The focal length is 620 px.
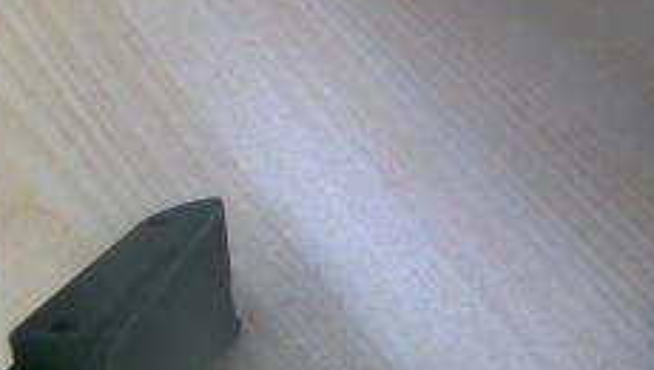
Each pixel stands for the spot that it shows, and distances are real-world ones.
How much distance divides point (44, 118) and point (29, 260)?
0.031 meters

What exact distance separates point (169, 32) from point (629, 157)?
0.326ft

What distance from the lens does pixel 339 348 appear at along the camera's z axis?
0.100 m

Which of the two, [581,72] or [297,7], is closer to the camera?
[581,72]

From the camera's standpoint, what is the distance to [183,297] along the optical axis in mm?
76

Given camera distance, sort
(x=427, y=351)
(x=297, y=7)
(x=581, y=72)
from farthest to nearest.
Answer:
(x=297, y=7), (x=581, y=72), (x=427, y=351)

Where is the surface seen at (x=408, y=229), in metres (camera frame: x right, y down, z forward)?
(0.015, 0.008, 0.109)

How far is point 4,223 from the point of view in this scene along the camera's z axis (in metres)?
0.122

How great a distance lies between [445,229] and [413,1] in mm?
56

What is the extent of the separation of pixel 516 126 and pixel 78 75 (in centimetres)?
9.1

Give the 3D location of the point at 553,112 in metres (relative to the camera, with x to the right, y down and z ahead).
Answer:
(0.044, -0.014, 0.116)

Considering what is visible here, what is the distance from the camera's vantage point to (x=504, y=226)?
0.106 m

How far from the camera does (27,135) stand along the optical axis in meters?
0.132

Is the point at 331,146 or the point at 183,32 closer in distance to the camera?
the point at 331,146

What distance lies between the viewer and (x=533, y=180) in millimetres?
109

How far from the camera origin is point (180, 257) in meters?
0.077

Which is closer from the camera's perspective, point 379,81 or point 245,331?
point 245,331

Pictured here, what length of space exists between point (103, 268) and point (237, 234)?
0.137 ft

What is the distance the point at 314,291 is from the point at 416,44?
0.057 meters

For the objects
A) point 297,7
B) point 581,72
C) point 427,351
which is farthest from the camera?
point 297,7

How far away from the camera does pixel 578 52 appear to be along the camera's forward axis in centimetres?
12.2

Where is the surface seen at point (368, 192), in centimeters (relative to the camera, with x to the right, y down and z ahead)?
(0.8, 0.1, 11.4)

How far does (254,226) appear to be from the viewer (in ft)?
0.373
